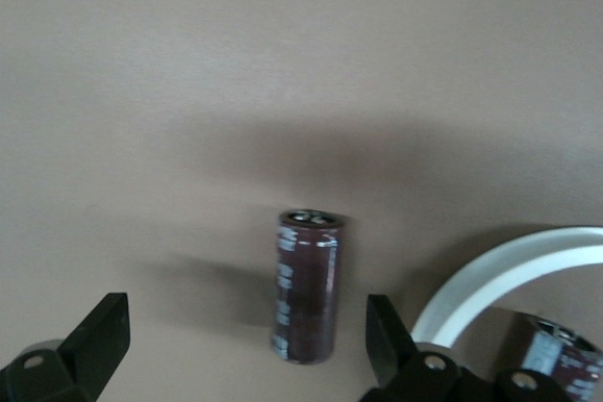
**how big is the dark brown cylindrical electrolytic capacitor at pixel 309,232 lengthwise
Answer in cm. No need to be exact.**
7 cm.

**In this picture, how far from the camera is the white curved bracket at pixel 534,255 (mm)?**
167 mm.

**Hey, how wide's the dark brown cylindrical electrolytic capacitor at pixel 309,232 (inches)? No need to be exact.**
1 in.

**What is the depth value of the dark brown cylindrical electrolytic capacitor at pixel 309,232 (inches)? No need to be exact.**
7 in.

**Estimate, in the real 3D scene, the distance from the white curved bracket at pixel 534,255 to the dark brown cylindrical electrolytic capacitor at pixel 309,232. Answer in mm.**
94 mm.

